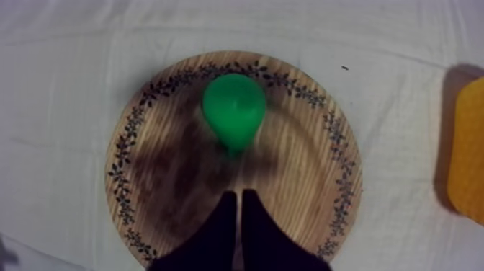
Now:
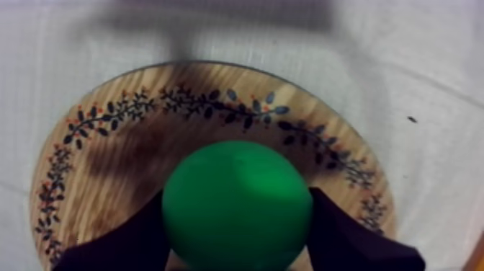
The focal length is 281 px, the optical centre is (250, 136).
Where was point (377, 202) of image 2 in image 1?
[333, 116]
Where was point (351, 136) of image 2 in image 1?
[305, 77]
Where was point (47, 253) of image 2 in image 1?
[115, 192]
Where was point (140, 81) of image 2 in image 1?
[187, 63]
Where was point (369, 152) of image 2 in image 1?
[317, 85]
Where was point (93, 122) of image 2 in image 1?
[160, 89]
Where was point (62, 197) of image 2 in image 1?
[134, 143]
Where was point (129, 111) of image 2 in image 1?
[182, 80]
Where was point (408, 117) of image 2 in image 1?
[342, 67]
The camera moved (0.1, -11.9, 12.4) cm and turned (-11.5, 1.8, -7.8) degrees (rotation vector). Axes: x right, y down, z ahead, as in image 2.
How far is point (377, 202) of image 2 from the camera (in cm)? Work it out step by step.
In image 1: (333, 116)
Lens distortion: too large to triangulate
Depth: about 18.0 cm
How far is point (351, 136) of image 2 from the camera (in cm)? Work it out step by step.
In image 1: (305, 77)
Lens distortion: too large to triangulate
Depth: about 16.9 cm
